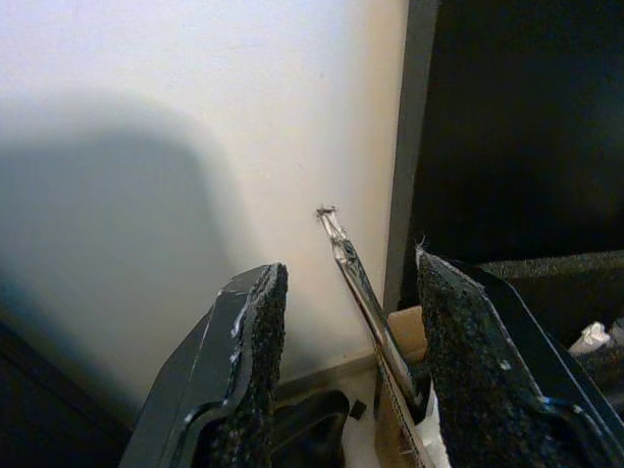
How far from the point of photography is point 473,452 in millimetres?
75

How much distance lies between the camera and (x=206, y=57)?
32.0 cm

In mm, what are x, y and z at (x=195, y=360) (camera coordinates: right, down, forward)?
(-20, 21, 70)

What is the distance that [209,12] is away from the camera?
0.977ft

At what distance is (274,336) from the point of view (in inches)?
3.69

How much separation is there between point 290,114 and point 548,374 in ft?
1.13

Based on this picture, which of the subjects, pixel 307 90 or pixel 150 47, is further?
pixel 307 90

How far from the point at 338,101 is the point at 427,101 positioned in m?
0.13

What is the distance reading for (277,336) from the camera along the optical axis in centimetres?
9.7

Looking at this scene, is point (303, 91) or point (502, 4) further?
point (303, 91)

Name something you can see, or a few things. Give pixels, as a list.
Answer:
- thin metal rod [363, 292]

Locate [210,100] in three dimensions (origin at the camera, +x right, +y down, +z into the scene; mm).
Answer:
(-85, -112, 345)

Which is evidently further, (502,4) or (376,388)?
(376,388)

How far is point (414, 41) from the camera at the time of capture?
11.18 inches

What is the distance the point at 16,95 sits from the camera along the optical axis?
301 mm

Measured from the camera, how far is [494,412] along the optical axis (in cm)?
6.8

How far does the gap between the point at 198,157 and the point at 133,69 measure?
3.65 inches

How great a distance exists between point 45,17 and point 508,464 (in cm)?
34.5
